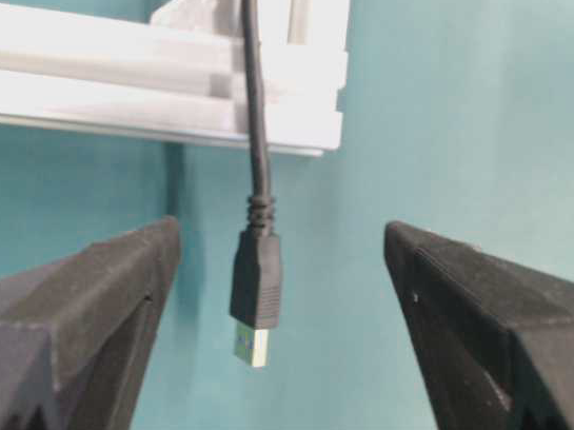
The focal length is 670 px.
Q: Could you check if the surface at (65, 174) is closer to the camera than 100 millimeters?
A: No.
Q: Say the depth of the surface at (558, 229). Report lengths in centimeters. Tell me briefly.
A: In this image, the depth of the surface at (558, 229) is roughly 25.3 centimeters.
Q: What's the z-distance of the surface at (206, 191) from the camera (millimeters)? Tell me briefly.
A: From the lens, the surface at (206, 191) is about 224 millimeters away.
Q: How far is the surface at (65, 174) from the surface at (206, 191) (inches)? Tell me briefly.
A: The distance of the surface at (65, 174) from the surface at (206, 191) is about 1.8 inches.
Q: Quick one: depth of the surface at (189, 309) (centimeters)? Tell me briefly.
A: The camera sees the surface at (189, 309) at a depth of 22.3 centimeters.
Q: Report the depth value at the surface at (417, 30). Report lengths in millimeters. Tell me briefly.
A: From the viewpoint of this photo, the surface at (417, 30) is 240 millimeters away.
